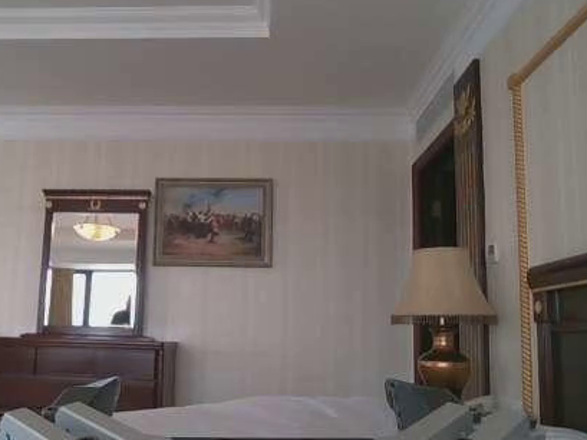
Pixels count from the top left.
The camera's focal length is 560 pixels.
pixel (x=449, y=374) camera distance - 90 inches
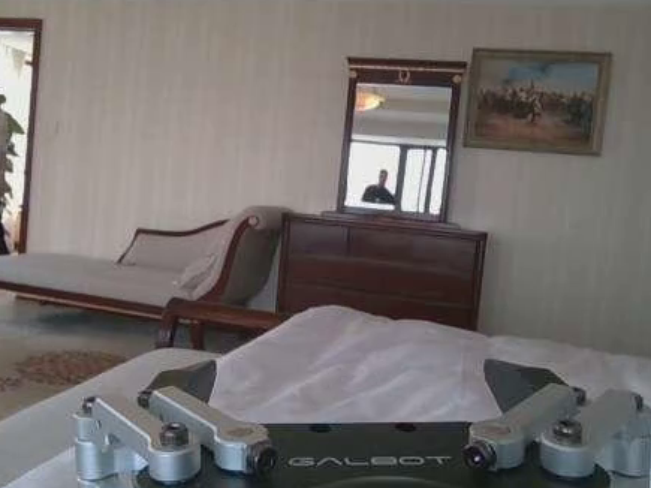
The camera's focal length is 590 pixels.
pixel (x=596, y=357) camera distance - 62 inches
